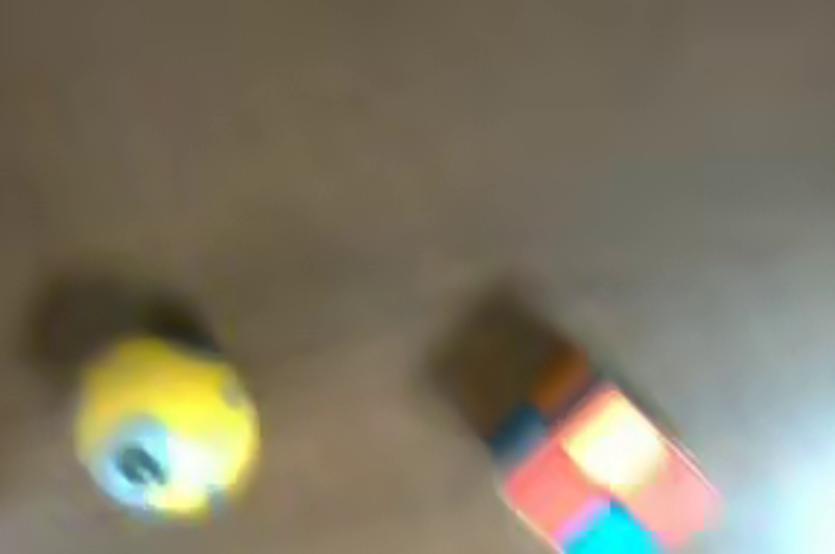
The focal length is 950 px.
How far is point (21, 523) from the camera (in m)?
0.363
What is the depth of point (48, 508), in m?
0.362
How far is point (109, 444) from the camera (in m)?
0.297
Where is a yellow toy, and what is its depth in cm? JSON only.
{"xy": [167, 427], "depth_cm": 29.1}
